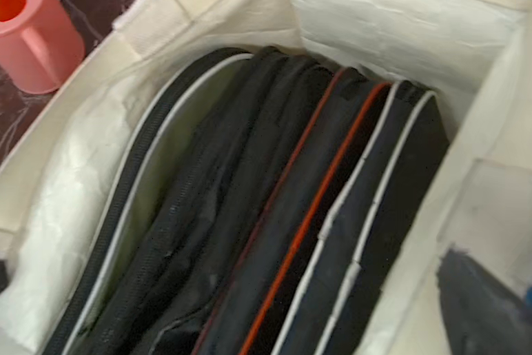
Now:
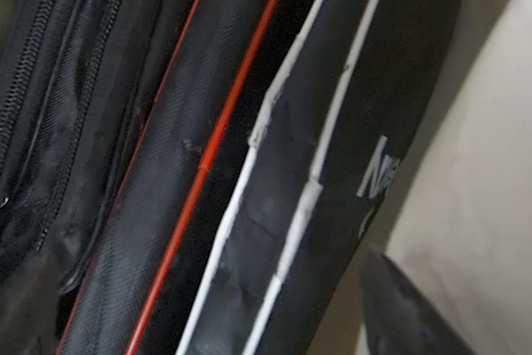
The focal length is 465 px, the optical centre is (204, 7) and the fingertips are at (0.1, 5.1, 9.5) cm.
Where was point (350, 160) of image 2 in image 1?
[377, 254]
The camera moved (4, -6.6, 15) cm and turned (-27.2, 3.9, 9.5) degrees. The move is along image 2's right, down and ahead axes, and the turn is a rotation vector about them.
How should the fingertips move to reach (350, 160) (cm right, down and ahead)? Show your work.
Match in image 1: (377, 254)
Lens distortion: small, but non-square pixels can throw off triangulation
Estimated depth ~ 14.4 cm
Right of the camera ~ 4.5 cm
Down from the camera ~ 4.4 cm
From the fingertips = (right, down, depth) - fingertips = (4.5, 4.4, 14.4) - (0.1, 5.1, 9.5) = (4.4, -0.7, 4.9) cm
Between the fingers? no
